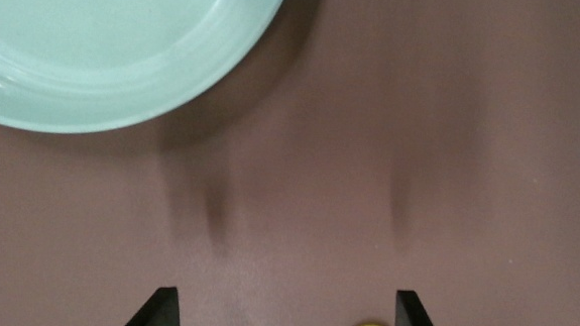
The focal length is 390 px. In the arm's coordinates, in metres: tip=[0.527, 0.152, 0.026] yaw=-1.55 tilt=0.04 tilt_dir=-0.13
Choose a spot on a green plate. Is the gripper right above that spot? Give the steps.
Green plate: at (111, 35)
Going straight down, the gripper lands at: (293, 271)
Offset right in the picture ≈ -0.081 m
Offset up in the picture ≈ 0.115 m
Picture right, in the arm's axes = (cos(yaw), sin(yaw)) = (cos(-1.55), sin(-1.55)) = (0.021, -1.000)
Picture up, in the arm's axes = (-sin(yaw), cos(yaw)) = (1.000, 0.021)
Move = offset right × picture right + offset up × picture up = -0.081 × (0.021, -1.000) + 0.115 × (1.000, 0.021) = (0.113, 0.083) m
New position = tip + move = (0.527, 0.152) + (0.113, 0.083) = (0.640, 0.235) m
Distance to move = √(0.113² + 0.083²) = 0.140 m
Lined up (within 0.02 m)? 0.140 ≥ 0.02, so no
